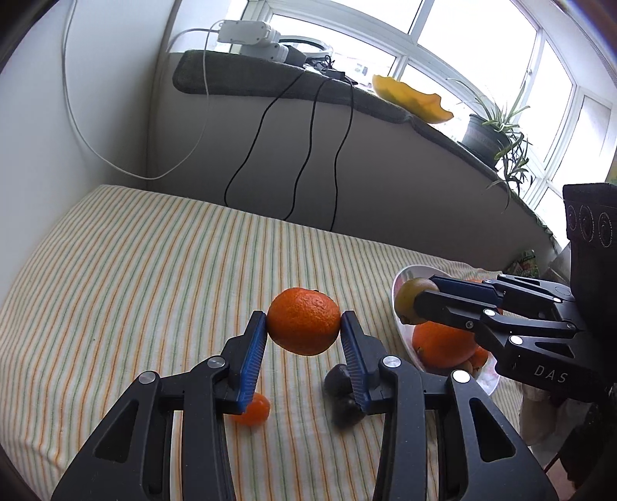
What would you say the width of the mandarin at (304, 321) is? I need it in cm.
3.7 cm

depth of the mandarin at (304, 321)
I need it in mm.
107 mm

